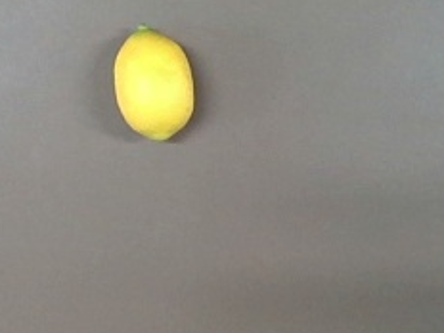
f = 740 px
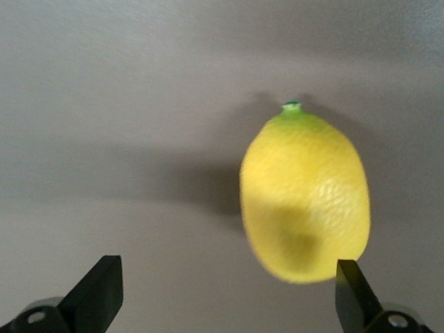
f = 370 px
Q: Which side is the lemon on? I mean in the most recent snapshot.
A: right
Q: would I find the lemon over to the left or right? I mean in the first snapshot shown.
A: left
